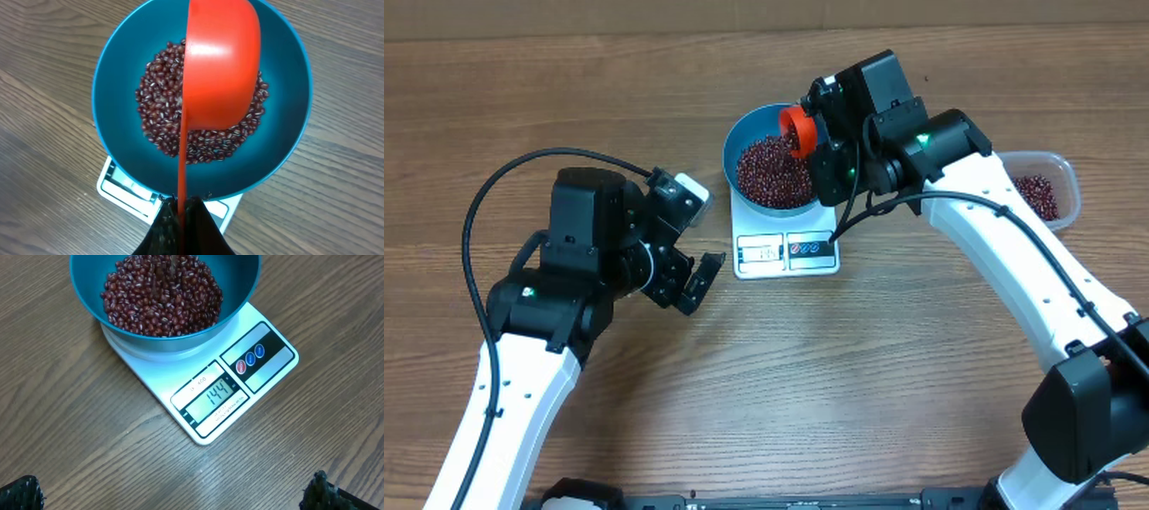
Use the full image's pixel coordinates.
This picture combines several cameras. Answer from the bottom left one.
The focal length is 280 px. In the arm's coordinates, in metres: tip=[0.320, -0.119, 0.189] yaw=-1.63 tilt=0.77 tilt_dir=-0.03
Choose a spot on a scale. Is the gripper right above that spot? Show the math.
Scale: at (245, 376)
Going straight down, the gripper lands at: (180, 487)
Gap right in the image: about 0.069 m
Gap up in the image: about 0.114 m
Image right, in the arm's axes = (cos(yaw), sin(yaw)) = (cos(-1.63), sin(-1.63)) = (-0.059, -0.998)
Image up, in the arm's axes = (-sin(yaw), cos(yaw)) = (0.998, -0.059)
Move = gap right * image right + gap up * image up = 0.069 * (-0.059, -0.998) + 0.114 * (0.998, -0.059) = (0.110, -0.076) m
New position = tip + move = (0.320, -0.119) + (0.110, -0.076) = (0.430, -0.195) m
Distance to move = sqrt(0.110^2 + (-0.076)^2) = 0.134 m
Lined up (within 0.02 m)? 0.134 >= 0.02, so no
